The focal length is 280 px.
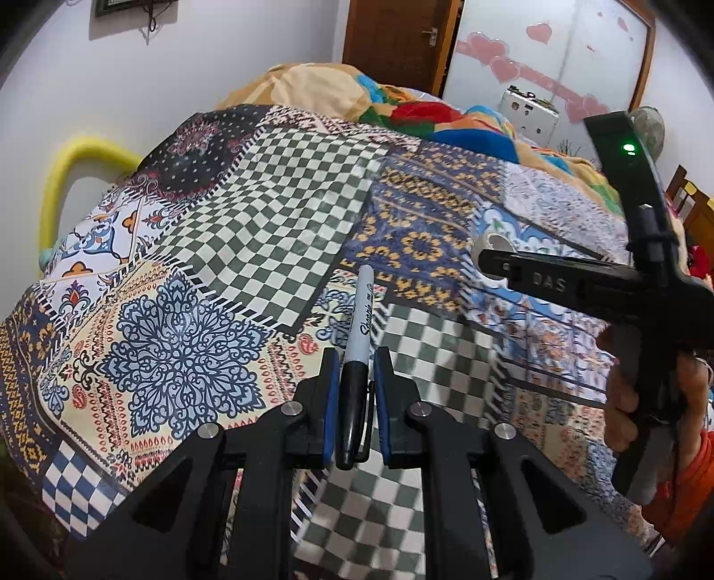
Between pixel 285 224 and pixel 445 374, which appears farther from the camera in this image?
pixel 285 224

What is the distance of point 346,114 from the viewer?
1.255ft

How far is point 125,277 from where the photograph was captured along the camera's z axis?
0.187 m

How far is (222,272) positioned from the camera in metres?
0.221

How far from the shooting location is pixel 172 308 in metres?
0.180

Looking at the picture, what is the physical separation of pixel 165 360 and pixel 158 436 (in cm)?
5.7

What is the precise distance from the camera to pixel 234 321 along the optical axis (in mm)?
195

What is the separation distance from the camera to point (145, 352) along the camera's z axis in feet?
0.506

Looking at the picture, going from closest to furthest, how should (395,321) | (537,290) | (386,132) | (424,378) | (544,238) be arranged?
(537,290)
(424,378)
(395,321)
(544,238)
(386,132)

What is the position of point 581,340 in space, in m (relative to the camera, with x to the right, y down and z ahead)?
(0.235, 0.055, 0.212)

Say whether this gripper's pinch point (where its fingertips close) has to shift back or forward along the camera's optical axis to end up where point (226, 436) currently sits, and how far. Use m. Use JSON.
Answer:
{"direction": "back", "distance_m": 0.063}

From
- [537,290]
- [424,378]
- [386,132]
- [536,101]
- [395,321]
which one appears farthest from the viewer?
[536,101]

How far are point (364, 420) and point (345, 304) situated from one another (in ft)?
0.407

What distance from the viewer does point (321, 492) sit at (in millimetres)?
125

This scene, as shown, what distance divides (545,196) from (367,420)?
14.75 inches

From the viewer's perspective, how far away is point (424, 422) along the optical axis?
0.236 ft

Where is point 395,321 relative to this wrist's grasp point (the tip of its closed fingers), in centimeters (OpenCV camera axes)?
(3.0, -0.9, 8.0)

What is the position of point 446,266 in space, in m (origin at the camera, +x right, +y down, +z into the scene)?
(0.084, -0.020, 0.251)

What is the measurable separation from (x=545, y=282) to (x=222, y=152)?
1.333 feet

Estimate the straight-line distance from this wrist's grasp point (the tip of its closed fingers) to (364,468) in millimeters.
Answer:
73

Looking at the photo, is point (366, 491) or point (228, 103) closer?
point (366, 491)

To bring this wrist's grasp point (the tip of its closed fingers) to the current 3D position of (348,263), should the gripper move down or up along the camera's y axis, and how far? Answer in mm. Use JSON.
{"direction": "up", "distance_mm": 56}

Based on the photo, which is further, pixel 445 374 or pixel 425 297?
pixel 425 297

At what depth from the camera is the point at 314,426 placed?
0.073 m

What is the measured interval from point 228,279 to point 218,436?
7.01 inches

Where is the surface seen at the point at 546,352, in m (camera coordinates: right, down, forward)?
(0.172, 0.059, 0.201)

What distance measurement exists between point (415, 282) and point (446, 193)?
13.1 cm
